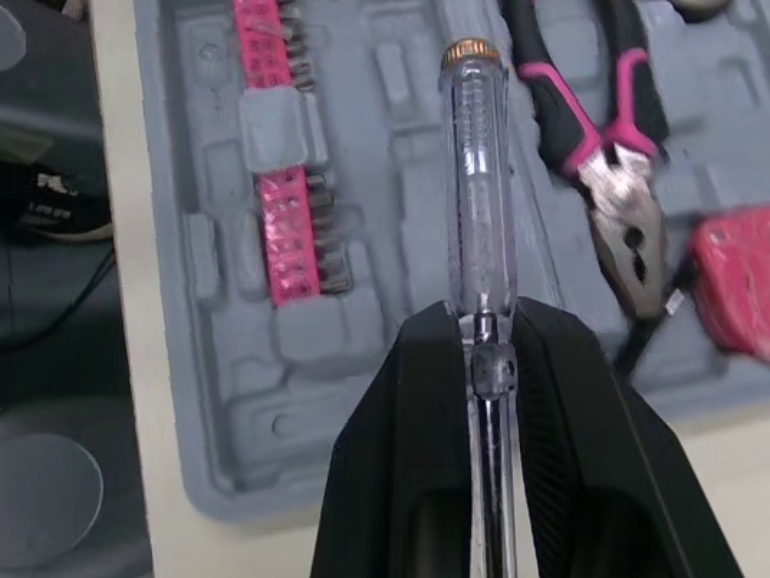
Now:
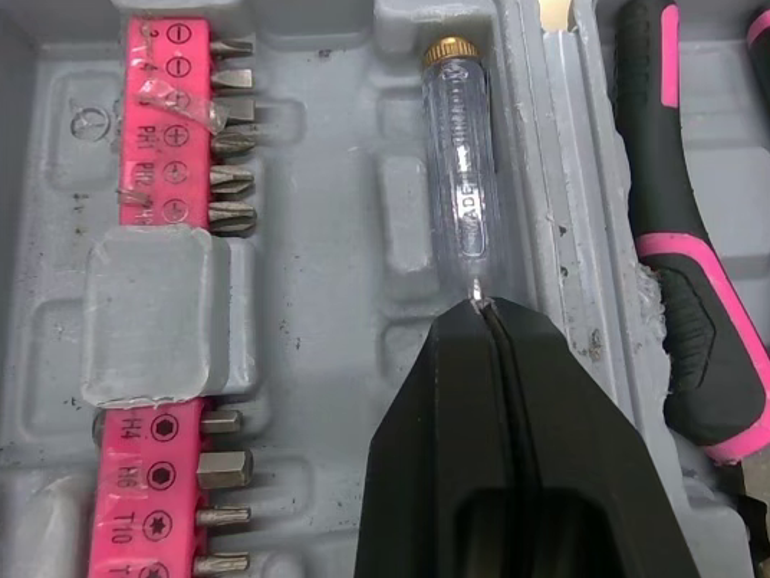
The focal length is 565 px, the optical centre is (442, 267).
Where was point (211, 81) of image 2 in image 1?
[279, 16]
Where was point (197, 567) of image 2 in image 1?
[316, 242]
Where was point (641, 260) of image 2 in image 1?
[520, 81]
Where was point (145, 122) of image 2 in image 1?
[251, 38]
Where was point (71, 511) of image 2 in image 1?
[253, 219]
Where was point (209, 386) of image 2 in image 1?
[307, 158]
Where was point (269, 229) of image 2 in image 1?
[321, 92]
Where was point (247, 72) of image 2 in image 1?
[297, 10]
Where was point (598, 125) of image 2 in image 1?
[490, 16]
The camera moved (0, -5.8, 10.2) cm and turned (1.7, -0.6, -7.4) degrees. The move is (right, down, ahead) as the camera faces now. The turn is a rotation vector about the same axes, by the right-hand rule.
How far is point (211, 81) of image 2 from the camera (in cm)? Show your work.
Match in image 1: (279, 16)
Lens distortion: small
Corrected for the turn = (279, 16) rotated by (-1.7, 0.6, 7.4) degrees = (319, 18)
Parallax in x = 319 - 211 = 108 px
Pixels from centre = 319 - 442 = -123 px
Depth = (focal length × move right - pixels from centre × move ahead) / parallax = (565 × 0 - (-123) × 10.2) / 108 = (0 - (-1254.6)) / 108 = 1254.6 / 108 = 11.6 cm
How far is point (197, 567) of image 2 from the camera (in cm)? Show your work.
Match in image 1: (316, 242)
Lens distortion: small
Corrected for the turn = (316, 242) rotated by (-1.7, 0.6, 7.4) degrees = (326, 243)
Parallax in y = 243 - 567 = -324 px
Pixels from centre = 243 - 267 = -24 px
Depth = (focal length × move down - pixels from centre × move ahead) / parallax = (565 × (-5.8) - (-24) × 10.2) / (-324) = (-3277 - (-244.8)) / (-324) = -3032.2 / (-324) = 9.4 cm
